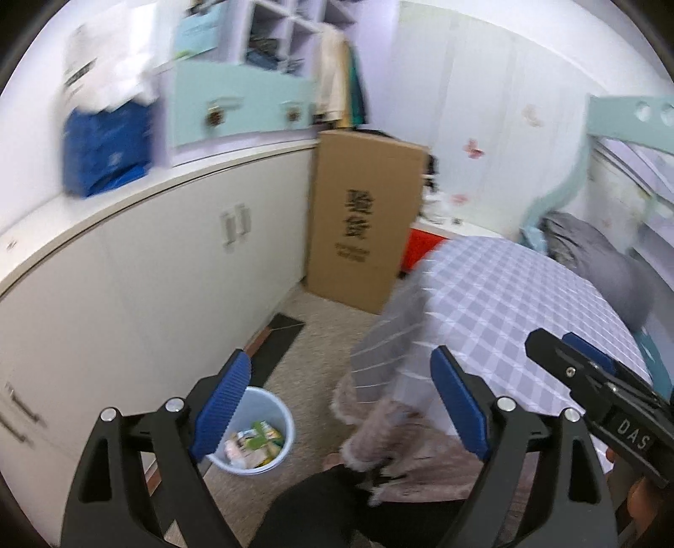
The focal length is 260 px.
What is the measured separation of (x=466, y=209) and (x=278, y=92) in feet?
4.388

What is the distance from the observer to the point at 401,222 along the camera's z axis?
1030 mm

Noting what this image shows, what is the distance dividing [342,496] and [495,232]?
174.5 cm

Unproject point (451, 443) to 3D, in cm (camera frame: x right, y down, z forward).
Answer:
(12.9, 18.5, 23.5)

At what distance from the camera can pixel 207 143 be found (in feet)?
1.916

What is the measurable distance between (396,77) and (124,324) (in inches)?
69.10

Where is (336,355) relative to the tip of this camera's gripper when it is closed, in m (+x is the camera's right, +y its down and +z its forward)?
(-0.010, 0.278, 0.940)

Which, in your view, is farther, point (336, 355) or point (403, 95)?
point (403, 95)

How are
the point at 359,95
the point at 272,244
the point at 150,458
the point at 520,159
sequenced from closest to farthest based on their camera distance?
1. the point at 150,458
2. the point at 272,244
3. the point at 359,95
4. the point at 520,159

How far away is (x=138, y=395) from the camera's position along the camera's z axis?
457 millimetres

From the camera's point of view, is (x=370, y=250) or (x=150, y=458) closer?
(x=150, y=458)

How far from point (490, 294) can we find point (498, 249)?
204 mm

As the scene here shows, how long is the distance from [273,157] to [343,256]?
578 millimetres

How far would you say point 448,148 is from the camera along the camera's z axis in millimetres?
1356

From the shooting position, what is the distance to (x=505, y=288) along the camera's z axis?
0.355 metres

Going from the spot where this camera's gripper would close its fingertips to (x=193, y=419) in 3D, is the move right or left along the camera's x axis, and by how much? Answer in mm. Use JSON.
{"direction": "left", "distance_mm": 45}

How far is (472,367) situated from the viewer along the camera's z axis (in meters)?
0.224

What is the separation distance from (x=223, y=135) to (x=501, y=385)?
838mm

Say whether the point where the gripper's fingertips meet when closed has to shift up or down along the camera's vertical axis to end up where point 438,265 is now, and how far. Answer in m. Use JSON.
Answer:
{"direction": "up", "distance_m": 0.060}

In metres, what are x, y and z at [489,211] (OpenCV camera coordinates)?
(0.998, -0.467, 1.466)

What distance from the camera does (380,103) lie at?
50.69 inches

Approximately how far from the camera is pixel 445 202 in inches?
55.94

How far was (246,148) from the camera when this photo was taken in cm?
74.3

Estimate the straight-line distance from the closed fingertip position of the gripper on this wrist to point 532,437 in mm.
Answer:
100

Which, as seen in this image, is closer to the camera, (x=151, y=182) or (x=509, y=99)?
(x=151, y=182)

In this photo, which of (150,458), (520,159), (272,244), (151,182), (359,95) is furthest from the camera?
(520,159)

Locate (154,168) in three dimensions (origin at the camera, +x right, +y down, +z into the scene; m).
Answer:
(-0.485, -0.298, 0.508)
